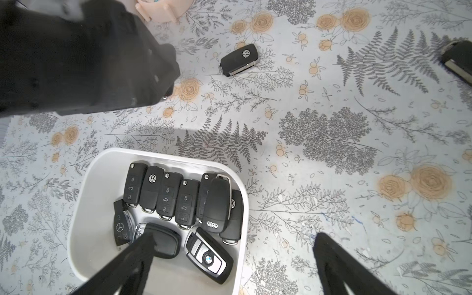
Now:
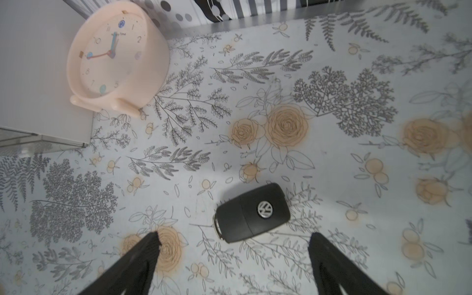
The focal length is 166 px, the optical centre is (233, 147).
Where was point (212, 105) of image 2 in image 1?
[221, 14]
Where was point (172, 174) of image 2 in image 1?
[195, 51]
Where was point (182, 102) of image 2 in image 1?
[203, 14]
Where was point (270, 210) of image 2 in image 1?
[248, 53]
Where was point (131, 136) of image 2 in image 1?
[170, 34]
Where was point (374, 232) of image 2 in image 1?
[297, 64]
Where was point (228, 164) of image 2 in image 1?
[228, 43]
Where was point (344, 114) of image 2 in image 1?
[291, 14]
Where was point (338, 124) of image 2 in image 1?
[288, 19]
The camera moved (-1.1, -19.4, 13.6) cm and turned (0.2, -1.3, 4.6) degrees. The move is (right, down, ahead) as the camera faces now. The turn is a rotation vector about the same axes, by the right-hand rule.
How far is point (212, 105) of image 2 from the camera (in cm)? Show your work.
In image 1: (221, 14)
Lens distortion: small, but non-square pixels can throw off triangulation
Estimated depth ≈ 18.9 cm
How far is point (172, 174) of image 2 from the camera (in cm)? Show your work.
In image 1: (195, 51)
Lens distortion: small, but non-square pixels can throw off triangulation
Estimated depth ≈ 18.7 cm
